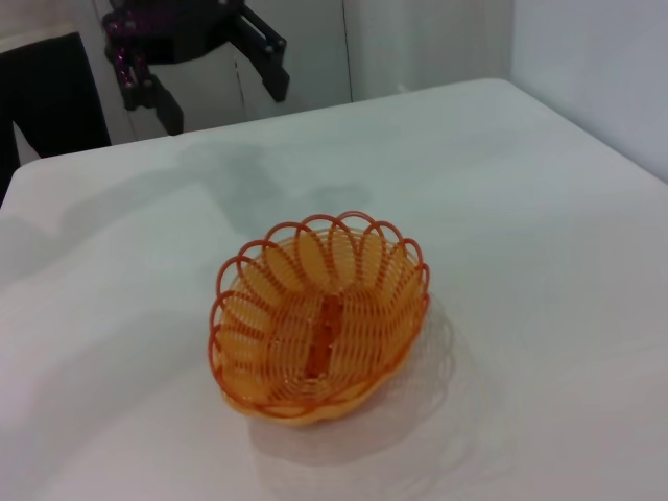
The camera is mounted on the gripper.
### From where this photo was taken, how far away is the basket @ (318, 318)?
44.0 centimetres

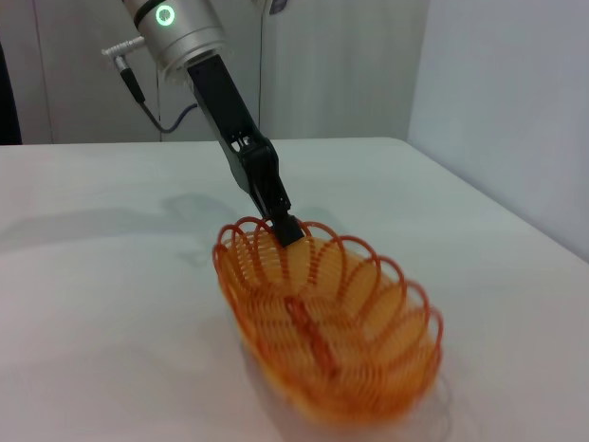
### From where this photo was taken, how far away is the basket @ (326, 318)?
42.0 centimetres

